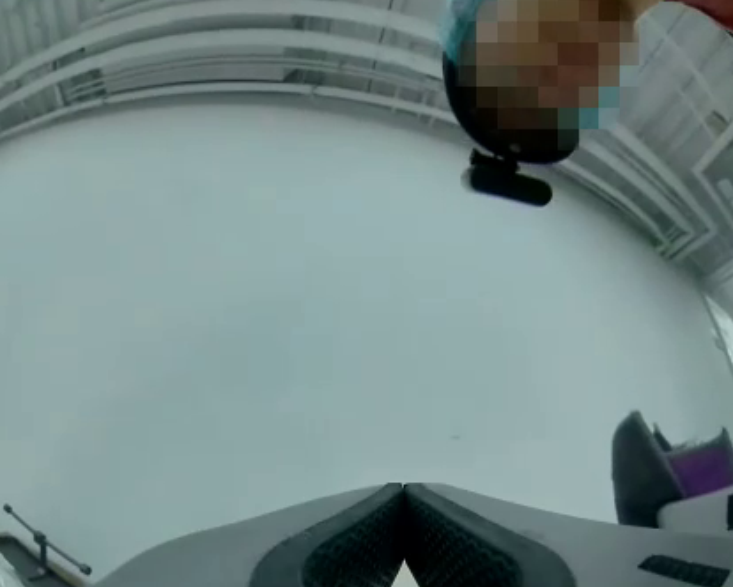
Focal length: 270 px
I want to know how far the point at (x=176, y=232) is from the camera. Give it in cm.
=> 70.2 centimeters, roughly.
Which has the larger depth value, the point at (x=227, y=137) or the point at (x=236, y=419)?
=> The point at (x=227, y=137) lies farther out.
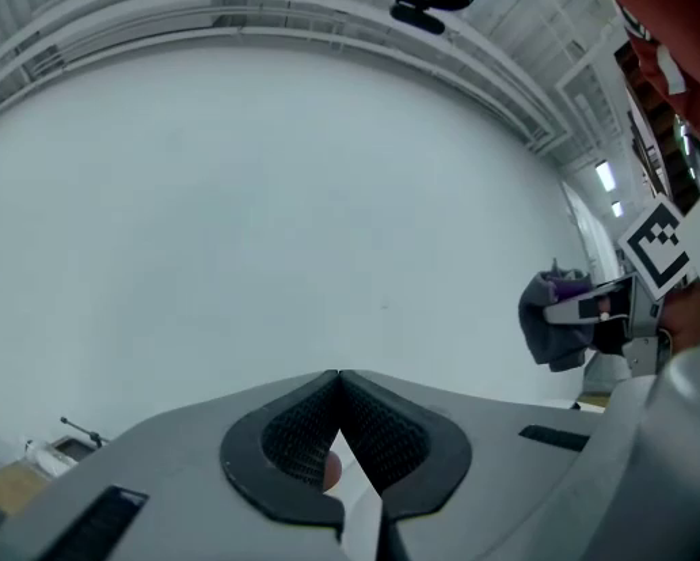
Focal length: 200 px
I want to know how far the point at (x=235, y=299) is from the camera. Give it in cm.
=> 44.5 centimeters, roughly.
Which has the larger depth value, the point at (x=208, y=398) or the point at (x=185, y=128)?
=> The point at (x=185, y=128) lies farther out.
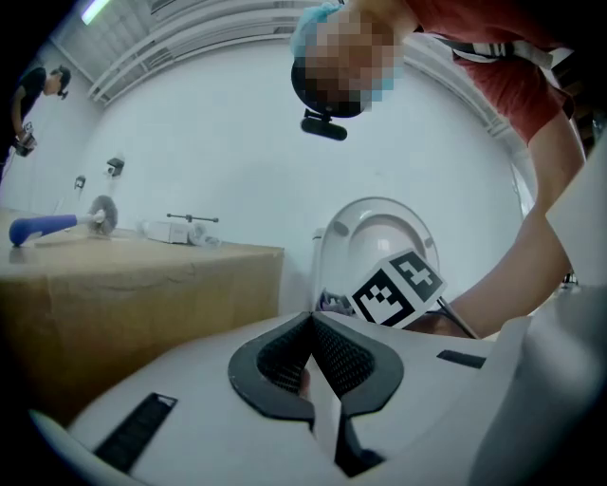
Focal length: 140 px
I want to know how far the point at (x=429, y=236) is from the camera. Give it in cm.
=> 33.3 centimeters, roughly.
